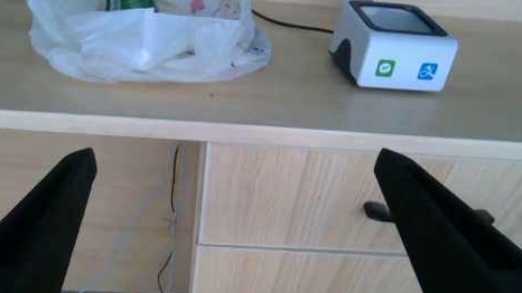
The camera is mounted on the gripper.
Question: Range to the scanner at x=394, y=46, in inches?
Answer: about 13.8 inches

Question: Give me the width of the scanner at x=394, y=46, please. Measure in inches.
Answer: about 5.2 inches

